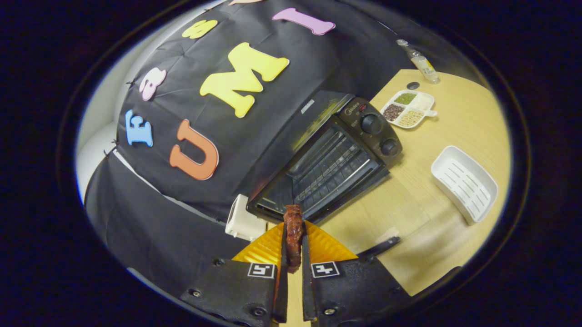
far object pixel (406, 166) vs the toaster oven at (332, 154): The toaster oven at (332, 154).
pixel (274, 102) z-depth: 55 cm.
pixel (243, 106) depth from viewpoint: 55 cm.
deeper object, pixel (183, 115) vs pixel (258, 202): Pixel (183, 115).
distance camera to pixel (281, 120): 59 cm.
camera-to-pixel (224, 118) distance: 57 cm.
